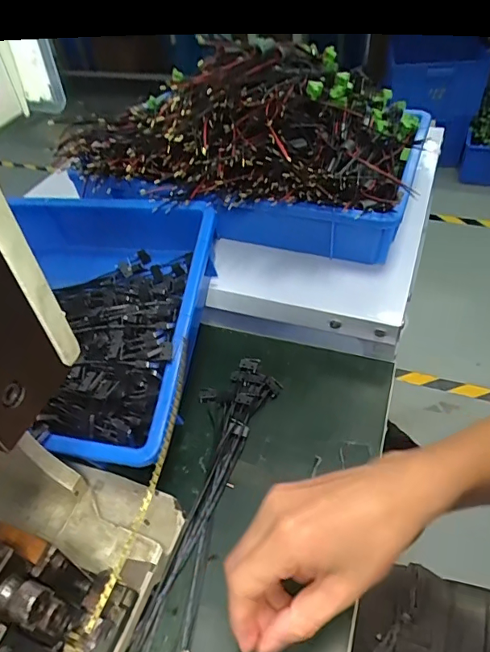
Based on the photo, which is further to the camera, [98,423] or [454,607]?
[454,607]

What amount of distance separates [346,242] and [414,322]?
4.912 feet

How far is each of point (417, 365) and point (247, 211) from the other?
5.583 ft

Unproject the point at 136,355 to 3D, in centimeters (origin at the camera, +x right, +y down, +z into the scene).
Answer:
(-9.6, 2.6, 41.9)

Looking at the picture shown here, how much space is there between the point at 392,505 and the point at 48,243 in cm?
49.8

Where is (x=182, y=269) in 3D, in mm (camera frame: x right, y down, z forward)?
(-74, -67, 556)

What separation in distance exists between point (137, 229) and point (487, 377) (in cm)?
171.5

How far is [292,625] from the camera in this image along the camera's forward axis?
285 millimetres

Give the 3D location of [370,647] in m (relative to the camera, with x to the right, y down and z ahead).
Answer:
(0.133, 0.341, 0.501)

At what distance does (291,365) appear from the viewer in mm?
524

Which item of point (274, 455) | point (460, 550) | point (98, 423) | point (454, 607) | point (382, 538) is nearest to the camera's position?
point (382, 538)

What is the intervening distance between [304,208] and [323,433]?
0.791 feet

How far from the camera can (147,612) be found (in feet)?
1.21

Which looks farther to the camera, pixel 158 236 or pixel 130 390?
pixel 158 236

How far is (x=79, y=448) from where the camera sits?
1.332ft

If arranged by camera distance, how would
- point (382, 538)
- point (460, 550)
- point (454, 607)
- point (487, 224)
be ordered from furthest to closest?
point (487, 224), point (460, 550), point (454, 607), point (382, 538)

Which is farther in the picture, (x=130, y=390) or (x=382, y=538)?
(x=130, y=390)

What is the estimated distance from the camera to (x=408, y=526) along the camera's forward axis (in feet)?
0.93

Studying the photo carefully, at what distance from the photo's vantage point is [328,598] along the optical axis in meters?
0.28

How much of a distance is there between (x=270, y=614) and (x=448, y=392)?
44.90 inches

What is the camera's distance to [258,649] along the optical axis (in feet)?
0.95

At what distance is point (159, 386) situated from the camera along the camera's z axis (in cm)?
42.8

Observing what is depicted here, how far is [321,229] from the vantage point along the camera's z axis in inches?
21.14
